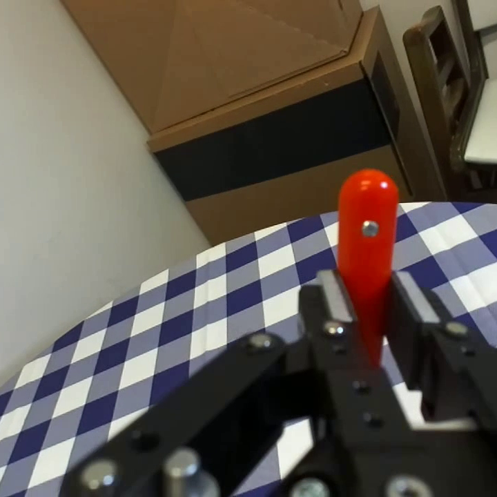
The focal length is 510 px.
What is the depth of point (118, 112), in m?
1.23
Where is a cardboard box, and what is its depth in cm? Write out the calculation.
Position in the image: (258, 159)
Endpoints: (175, 186), (410, 102)
Size in the image = sqrt((410 - 175)^2 + (186 - 102)^2) = 250 px
Physical size: about 62.4 cm
Depth = focal length * physical size / size in the image = 510 * 62.4 / 250 = 127.3 cm
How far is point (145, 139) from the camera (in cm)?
130.1
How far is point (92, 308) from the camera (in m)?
0.99
